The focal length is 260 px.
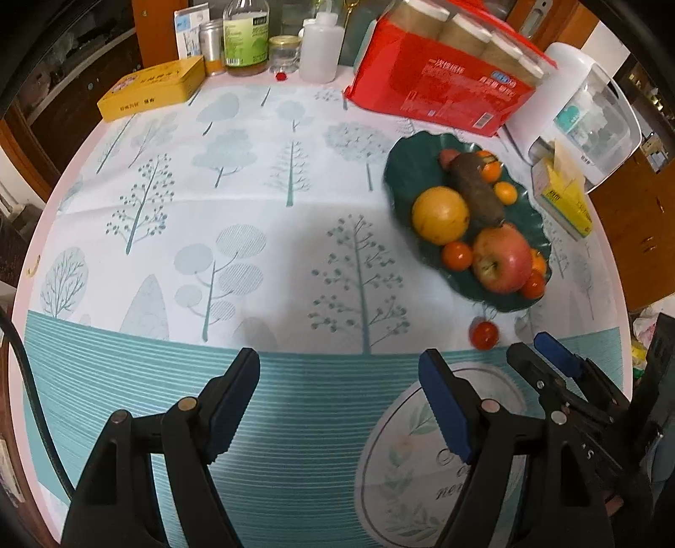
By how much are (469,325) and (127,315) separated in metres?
0.31

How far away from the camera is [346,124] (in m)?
0.29

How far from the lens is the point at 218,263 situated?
0.20 meters

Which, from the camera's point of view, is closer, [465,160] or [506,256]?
[506,256]

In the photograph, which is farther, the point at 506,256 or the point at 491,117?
the point at 491,117

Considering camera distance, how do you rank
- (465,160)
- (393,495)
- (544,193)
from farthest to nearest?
(544,193) > (465,160) > (393,495)

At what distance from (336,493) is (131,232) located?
11.70 inches

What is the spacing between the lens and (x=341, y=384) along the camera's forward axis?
0.19 meters

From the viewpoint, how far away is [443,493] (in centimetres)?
16.3

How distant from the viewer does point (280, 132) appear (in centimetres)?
26.3

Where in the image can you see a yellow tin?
(151, 86)

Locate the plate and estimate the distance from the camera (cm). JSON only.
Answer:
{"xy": [405, 169], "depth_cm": 25.3}

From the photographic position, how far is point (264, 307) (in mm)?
196

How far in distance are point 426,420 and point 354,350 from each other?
0.09 meters

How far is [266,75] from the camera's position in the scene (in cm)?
31.6

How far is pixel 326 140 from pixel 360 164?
5.3 cm

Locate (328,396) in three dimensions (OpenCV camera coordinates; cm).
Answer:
(-0.6, 8.2, 18.2)

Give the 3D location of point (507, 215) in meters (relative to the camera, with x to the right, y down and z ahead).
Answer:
(0.228, -0.093, 0.281)

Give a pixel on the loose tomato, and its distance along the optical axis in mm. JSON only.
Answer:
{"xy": [483, 334], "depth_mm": 197}

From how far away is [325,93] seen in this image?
1.024ft
